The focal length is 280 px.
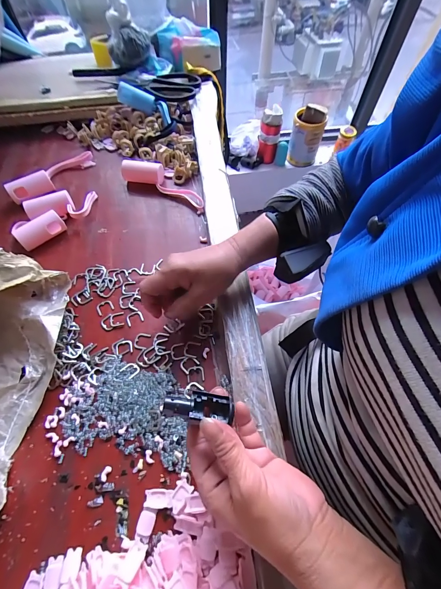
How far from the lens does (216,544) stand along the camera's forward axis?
231mm

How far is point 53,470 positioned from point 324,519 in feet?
0.796

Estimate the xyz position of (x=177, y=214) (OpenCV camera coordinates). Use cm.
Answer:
(-6.7, -12.4, 43.8)

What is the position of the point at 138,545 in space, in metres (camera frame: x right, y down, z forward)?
(-0.068, 0.208, 0.234)

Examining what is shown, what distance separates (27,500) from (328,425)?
28.6cm

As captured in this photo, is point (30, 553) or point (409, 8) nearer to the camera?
point (30, 553)

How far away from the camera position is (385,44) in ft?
3.332

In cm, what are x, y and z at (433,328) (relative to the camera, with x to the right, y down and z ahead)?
(10.9, 1.8, 14.5)

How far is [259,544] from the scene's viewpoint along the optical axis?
17.3 cm

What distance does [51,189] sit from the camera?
0.452 metres

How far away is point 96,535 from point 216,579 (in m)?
0.108

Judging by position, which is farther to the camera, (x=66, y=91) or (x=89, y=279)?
(x=66, y=91)

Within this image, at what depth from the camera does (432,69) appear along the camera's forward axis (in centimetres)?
17.4

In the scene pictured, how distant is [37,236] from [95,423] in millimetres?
265

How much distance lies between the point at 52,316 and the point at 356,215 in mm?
318

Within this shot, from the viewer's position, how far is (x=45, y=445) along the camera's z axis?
0.277 m

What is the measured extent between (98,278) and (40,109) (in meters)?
0.392

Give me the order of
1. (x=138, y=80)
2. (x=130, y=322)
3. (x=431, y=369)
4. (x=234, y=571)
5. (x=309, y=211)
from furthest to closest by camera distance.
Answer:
(x=138, y=80)
(x=130, y=322)
(x=309, y=211)
(x=234, y=571)
(x=431, y=369)

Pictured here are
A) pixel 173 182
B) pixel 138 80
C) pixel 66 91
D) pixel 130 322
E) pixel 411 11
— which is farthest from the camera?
pixel 411 11

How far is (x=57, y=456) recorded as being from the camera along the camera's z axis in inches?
10.68

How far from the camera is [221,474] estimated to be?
20.5 centimetres

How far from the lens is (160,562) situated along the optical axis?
0.745 ft

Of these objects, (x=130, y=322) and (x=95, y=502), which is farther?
(x=130, y=322)
